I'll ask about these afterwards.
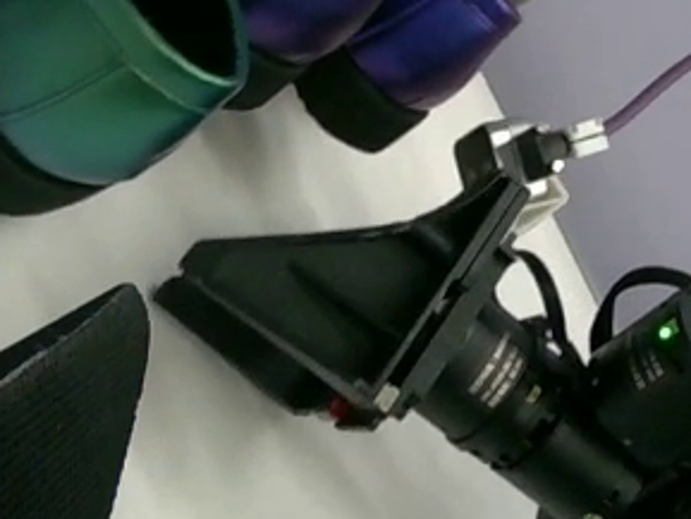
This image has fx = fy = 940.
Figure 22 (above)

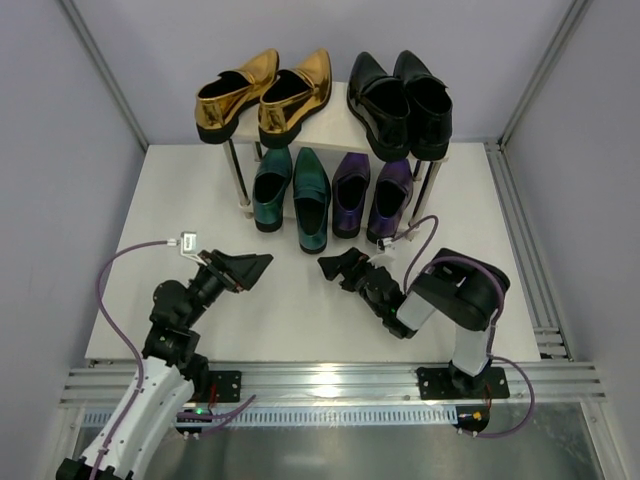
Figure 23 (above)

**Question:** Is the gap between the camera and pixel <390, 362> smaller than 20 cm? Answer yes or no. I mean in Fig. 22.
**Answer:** No.

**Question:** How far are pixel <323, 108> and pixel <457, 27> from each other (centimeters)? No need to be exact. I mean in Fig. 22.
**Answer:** 8

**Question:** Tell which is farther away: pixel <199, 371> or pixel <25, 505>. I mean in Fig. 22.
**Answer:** pixel <199, 371>

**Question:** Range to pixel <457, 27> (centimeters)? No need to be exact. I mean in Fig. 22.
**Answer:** 42

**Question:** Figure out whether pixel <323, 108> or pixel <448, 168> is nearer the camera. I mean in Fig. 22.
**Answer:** pixel <323, 108>

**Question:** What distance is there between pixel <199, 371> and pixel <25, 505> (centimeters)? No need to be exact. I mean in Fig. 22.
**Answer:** 31

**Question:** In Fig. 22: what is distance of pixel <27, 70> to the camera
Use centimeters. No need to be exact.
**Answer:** 29

